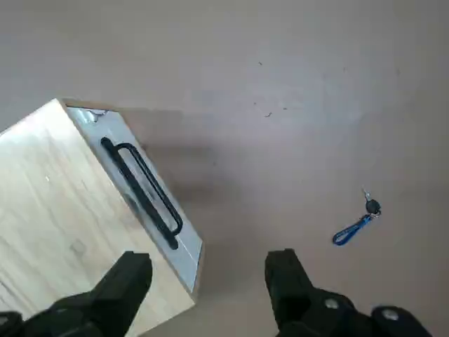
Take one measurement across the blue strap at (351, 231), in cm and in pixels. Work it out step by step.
Actual size ≈ 9.8 cm
Edges: (333, 243), (371, 219)
Size in the image = sqrt((371 - 333)^2 + (243 - 219)^2) = 45 px
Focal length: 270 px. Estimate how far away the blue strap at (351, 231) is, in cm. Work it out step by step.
Depth = focal length * actual size / size in the image = 270 * 9.8 / 45 = 58.8 cm
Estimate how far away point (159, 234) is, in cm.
40.6
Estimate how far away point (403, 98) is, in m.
0.549
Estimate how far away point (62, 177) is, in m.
0.361
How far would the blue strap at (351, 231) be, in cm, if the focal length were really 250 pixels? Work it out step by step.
Depth = focal length * actual size / size in the image = 250 * 9.8 / 45 = 54.4 cm
